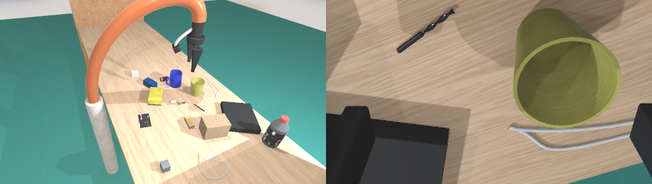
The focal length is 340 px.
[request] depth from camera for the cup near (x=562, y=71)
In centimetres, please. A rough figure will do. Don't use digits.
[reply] thirty-two centimetres
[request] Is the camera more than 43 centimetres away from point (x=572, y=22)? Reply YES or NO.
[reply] NO
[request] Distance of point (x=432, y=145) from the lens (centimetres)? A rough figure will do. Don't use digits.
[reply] thirty-six centimetres
